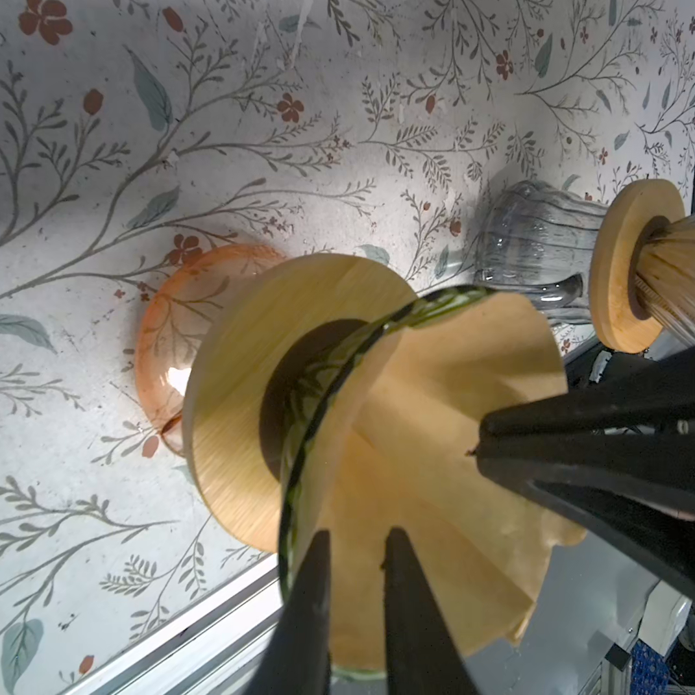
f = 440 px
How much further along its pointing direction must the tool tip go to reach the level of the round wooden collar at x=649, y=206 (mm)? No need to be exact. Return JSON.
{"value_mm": 187}
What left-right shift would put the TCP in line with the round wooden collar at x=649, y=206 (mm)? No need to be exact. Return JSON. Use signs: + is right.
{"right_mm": 173}
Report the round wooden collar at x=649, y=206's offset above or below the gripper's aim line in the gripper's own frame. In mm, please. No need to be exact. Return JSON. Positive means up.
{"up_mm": 22}
